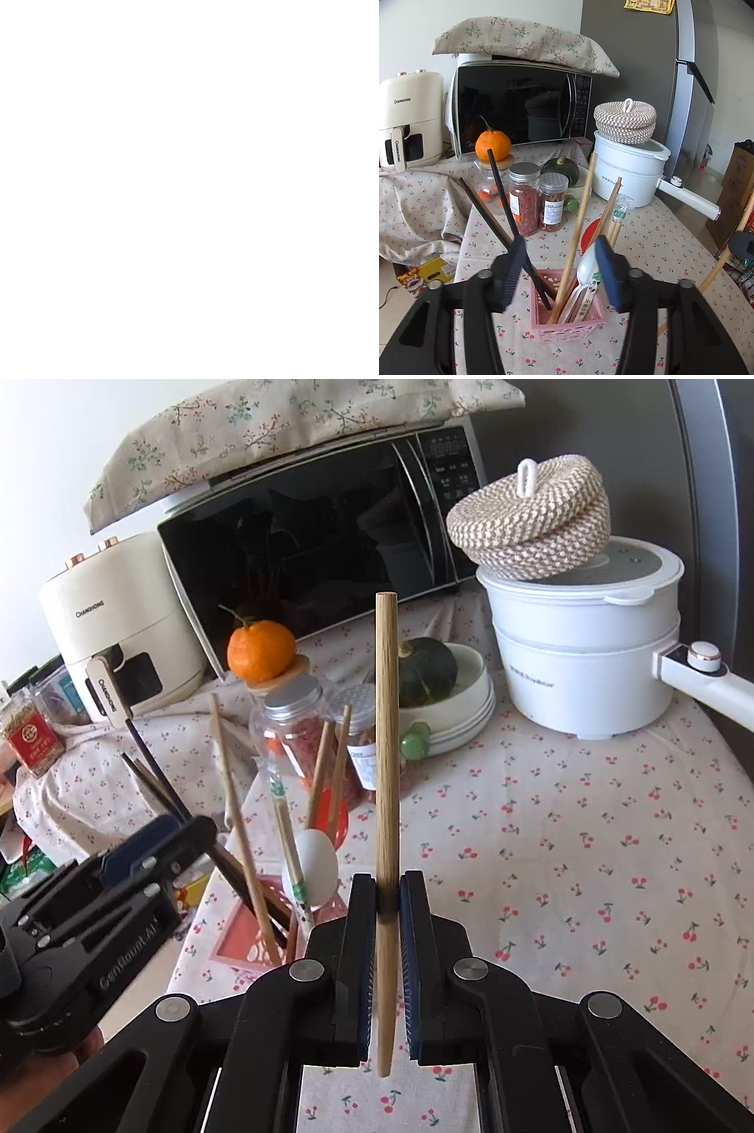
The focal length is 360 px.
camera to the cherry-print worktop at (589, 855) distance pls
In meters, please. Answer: approximately 0.339 metres
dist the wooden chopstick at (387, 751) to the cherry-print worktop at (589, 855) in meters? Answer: approximately 0.285 metres
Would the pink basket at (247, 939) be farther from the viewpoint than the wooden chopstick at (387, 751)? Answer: yes
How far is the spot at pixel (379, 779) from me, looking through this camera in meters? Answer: approximately 0.140 metres
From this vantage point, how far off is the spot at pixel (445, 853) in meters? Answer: approximately 0.393 metres
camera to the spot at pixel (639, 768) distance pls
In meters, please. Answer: approximately 0.392 metres
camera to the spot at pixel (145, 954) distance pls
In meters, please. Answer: approximately 0.125 metres
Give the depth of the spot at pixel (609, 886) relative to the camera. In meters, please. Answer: approximately 0.308 metres
